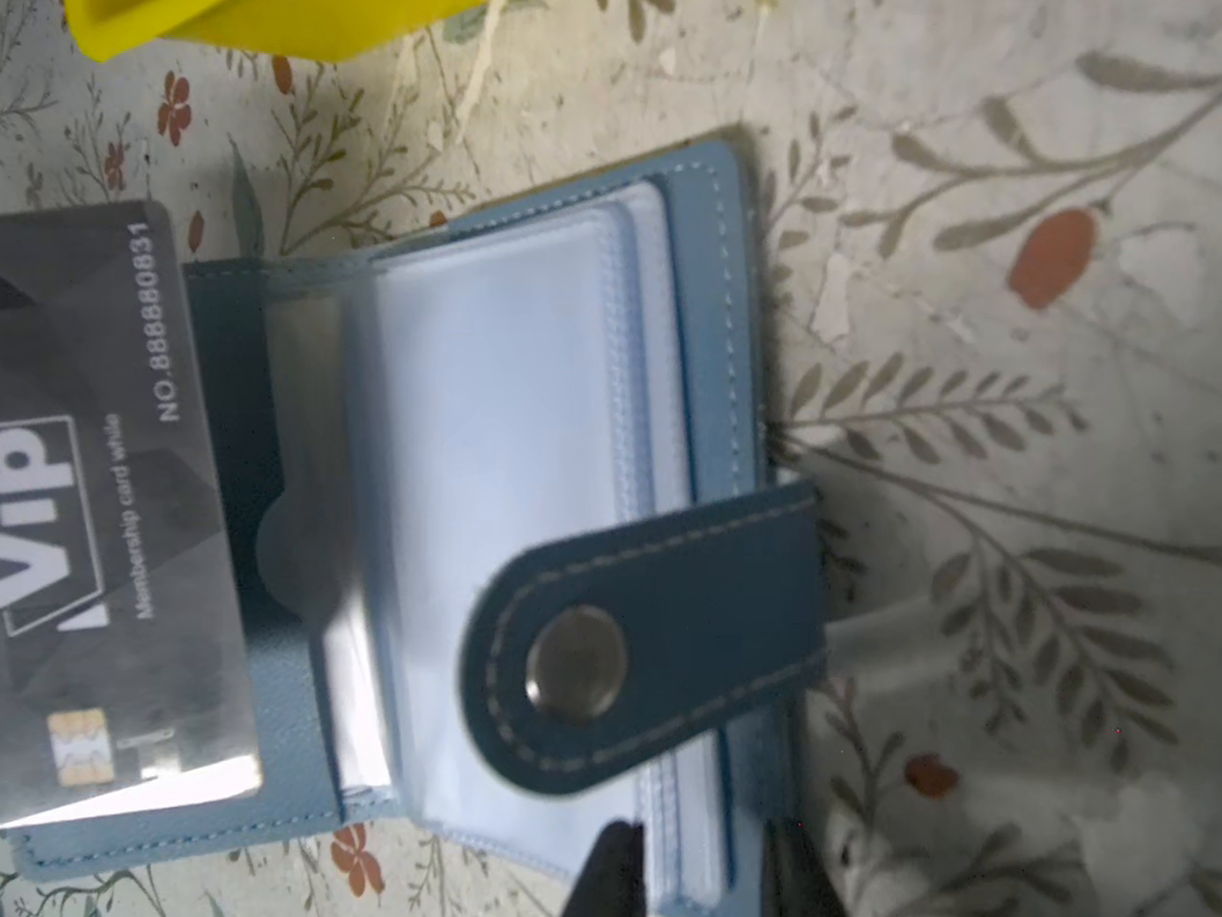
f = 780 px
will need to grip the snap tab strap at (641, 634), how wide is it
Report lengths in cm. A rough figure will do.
approx. 2 cm
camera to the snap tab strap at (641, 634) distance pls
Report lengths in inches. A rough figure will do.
approx. 3 in
